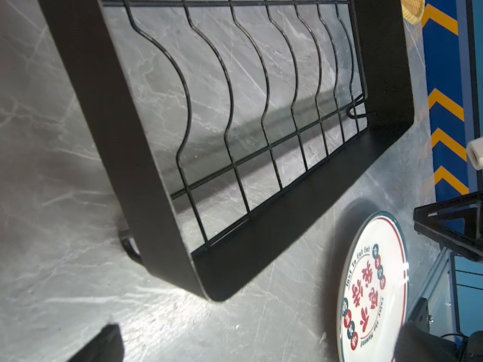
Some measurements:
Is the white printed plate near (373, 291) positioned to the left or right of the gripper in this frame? right
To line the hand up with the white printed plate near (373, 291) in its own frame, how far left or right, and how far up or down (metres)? right 0.149m, down 0.209m
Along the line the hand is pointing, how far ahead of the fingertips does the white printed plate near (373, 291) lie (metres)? about 0.212m
